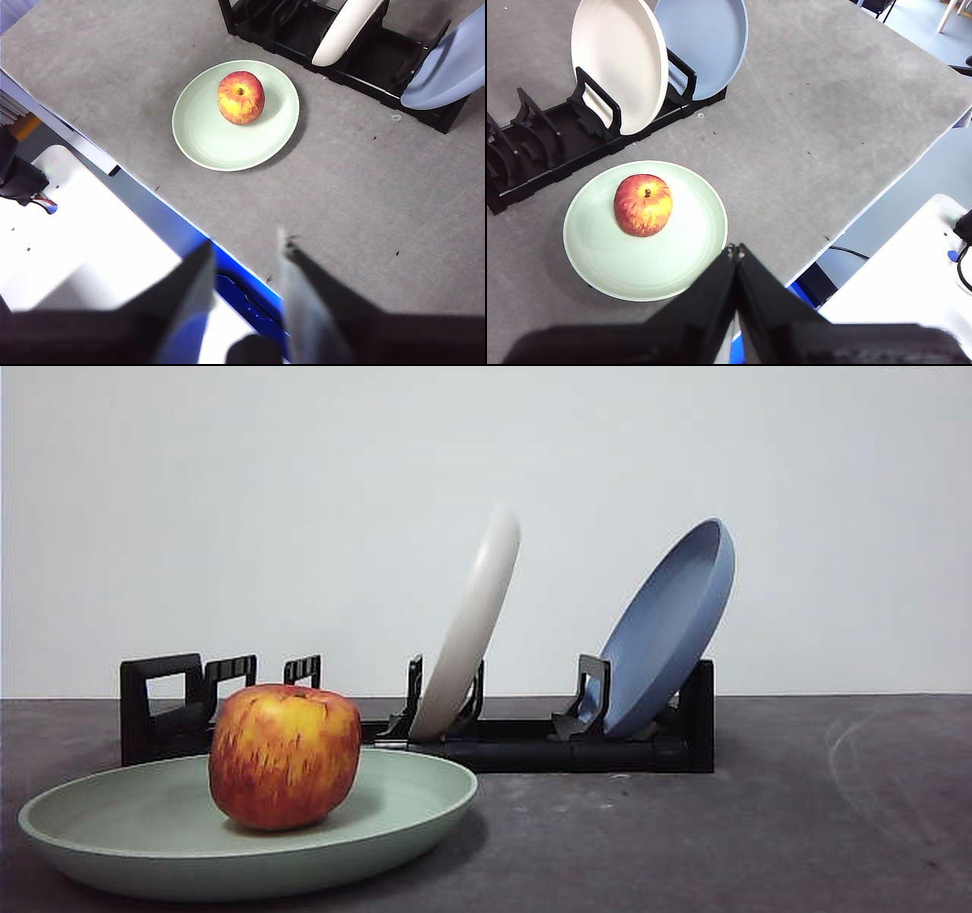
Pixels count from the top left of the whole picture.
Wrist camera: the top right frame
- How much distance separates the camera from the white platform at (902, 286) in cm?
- 49.3 cm.
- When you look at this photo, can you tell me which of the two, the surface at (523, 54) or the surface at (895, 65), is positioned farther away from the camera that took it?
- The surface at (895, 65).
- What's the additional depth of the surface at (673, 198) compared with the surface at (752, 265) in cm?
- 38.4 cm.
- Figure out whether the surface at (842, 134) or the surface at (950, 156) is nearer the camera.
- The surface at (842, 134).
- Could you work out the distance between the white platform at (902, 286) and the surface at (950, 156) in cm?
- 166.5 cm.
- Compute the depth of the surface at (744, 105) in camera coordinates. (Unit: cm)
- 64.3 cm.
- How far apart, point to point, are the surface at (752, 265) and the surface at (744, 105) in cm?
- 55.8 cm.
